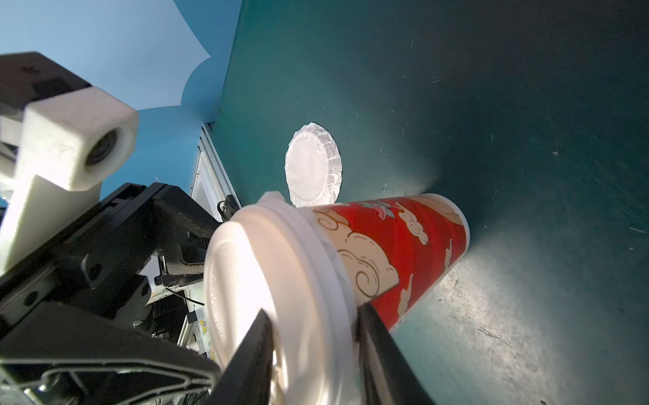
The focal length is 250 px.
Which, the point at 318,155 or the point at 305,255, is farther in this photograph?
the point at 318,155

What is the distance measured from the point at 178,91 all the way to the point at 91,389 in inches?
21.45

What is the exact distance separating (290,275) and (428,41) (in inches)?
8.74

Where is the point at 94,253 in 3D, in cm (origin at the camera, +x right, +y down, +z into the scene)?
(-10.8, 2.2, 11.5)

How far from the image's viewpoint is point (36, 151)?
0.264 ft

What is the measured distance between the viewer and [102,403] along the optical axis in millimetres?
108

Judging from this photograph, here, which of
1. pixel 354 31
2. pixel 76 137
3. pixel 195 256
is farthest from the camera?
pixel 354 31

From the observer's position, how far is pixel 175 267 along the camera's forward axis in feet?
0.575

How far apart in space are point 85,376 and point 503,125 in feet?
0.879

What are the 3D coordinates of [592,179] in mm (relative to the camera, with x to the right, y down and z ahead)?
(159, -13, 160)

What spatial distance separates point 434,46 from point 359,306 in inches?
8.27

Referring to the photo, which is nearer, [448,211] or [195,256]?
[195,256]

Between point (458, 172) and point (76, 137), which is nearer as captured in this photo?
point (76, 137)

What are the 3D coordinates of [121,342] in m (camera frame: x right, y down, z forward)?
(-0.080, 0.051, 0.099)

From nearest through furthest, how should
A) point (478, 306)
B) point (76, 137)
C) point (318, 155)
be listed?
point (76, 137), point (478, 306), point (318, 155)

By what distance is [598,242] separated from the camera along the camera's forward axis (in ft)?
0.535

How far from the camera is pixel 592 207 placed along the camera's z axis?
162mm

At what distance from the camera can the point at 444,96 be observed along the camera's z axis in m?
0.211

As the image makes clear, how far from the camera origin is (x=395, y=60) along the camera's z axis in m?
0.236

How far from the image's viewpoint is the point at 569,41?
0.156 metres

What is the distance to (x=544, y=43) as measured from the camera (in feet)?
0.537

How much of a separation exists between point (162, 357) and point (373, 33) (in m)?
0.286

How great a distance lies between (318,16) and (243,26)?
213 millimetres
